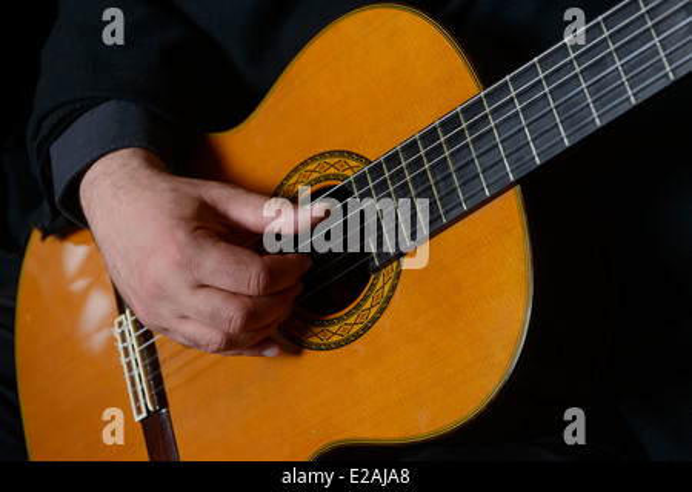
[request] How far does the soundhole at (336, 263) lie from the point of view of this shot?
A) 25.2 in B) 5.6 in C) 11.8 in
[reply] A)
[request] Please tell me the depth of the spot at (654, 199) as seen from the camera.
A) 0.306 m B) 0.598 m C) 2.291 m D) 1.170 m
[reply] B)
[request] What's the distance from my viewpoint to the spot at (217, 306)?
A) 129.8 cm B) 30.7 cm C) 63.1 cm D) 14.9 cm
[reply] C)
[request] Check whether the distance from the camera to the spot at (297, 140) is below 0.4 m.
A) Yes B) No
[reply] B)
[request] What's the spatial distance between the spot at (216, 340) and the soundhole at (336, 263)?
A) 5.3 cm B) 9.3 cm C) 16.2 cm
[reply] B)
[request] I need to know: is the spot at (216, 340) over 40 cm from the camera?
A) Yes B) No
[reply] A)
